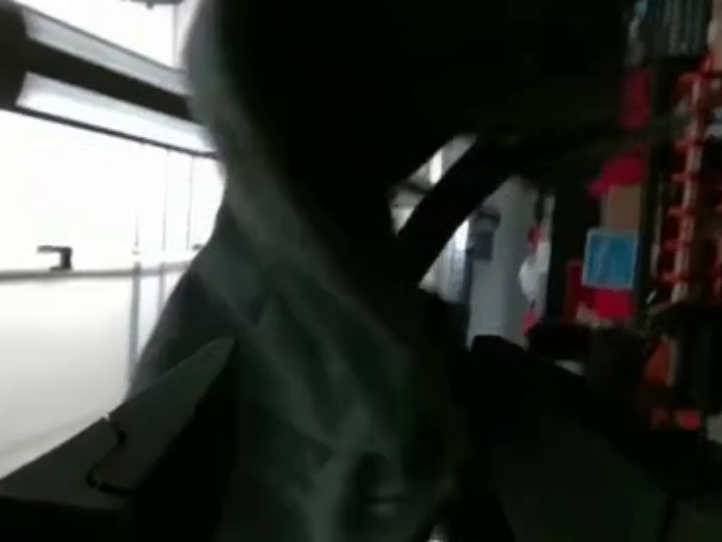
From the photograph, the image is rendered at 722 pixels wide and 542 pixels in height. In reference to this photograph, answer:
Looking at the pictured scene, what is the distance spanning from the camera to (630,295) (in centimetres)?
224.8

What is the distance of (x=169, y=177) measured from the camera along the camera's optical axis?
3047 millimetres

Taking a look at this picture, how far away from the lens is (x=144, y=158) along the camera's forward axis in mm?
2868

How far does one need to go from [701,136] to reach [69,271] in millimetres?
2344

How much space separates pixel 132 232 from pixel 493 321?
10.693 ft

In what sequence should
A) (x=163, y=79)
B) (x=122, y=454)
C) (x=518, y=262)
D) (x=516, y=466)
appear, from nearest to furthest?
(x=122, y=454) < (x=516, y=466) < (x=163, y=79) < (x=518, y=262)

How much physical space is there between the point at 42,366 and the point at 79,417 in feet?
1.124

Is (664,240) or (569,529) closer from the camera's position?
(569,529)

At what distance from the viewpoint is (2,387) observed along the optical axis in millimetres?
2226

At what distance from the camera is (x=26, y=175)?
2.246 meters

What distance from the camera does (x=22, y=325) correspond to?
2.286 m

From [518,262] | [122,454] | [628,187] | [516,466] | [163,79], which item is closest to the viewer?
[122,454]

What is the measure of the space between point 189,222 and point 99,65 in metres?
1.907

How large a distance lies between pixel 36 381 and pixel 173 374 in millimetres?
2647

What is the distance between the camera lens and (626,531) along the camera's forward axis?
0.068m

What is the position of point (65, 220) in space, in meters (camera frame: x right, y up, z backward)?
(-1.205, 0.203, -2.448)

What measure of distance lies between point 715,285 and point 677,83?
681mm

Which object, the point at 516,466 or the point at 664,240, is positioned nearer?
the point at 516,466

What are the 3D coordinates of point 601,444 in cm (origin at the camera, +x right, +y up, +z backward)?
(2.6, -1.9, -7.2)

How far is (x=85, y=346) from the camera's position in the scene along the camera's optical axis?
2.608m

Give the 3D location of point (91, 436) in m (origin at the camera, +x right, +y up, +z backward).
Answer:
(-0.029, -0.018, -0.066)

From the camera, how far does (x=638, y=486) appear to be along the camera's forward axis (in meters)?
0.066

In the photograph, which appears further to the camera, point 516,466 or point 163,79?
point 163,79
